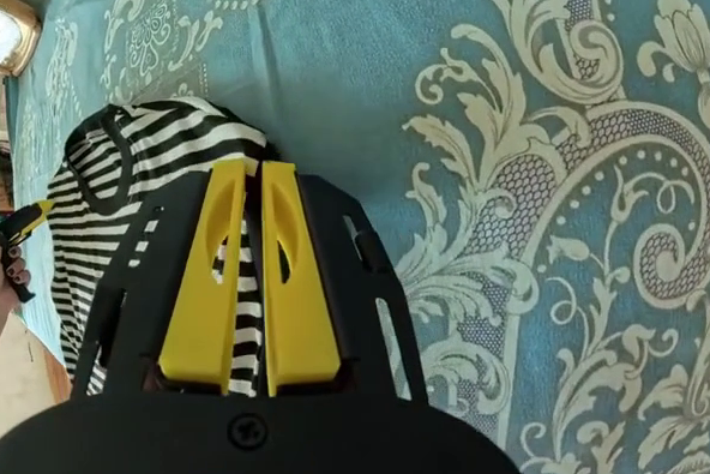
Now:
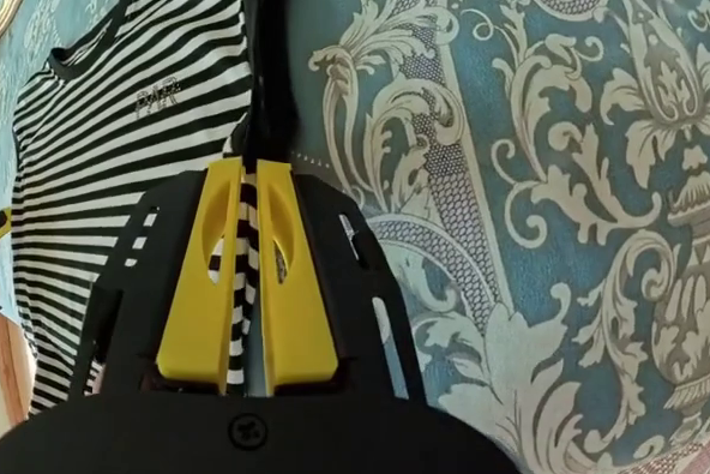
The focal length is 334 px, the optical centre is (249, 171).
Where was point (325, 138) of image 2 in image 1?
hidden
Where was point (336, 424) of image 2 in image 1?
on the gripper
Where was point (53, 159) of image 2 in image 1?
[87, 247]
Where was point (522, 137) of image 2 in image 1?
[555, 426]
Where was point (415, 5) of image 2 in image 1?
[494, 251]
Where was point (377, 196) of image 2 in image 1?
hidden
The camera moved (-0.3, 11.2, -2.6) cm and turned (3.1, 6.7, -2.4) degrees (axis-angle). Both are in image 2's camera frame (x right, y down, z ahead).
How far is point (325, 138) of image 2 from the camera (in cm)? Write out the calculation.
Match in image 1: hidden, so can't triangulate
Depth by eye ≈ 15.4 cm
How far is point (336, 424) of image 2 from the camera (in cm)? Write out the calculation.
Match in image 1: it moves with the camera, so can't triangulate
Depth by eye ≈ 4.5 cm
